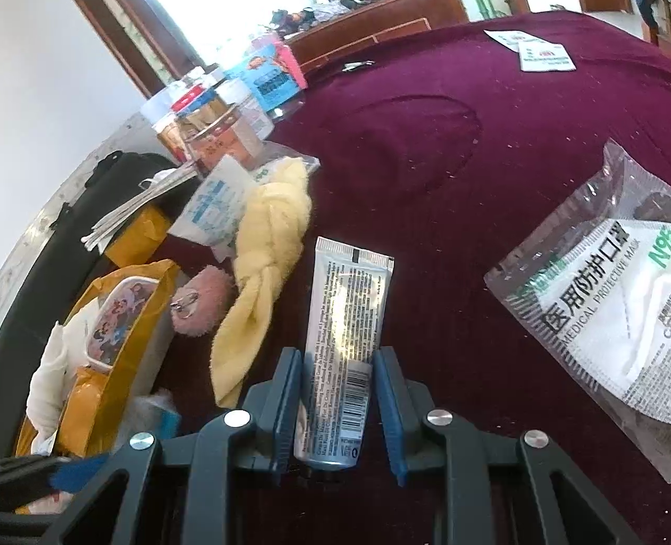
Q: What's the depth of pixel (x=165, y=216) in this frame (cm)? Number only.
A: 42.0
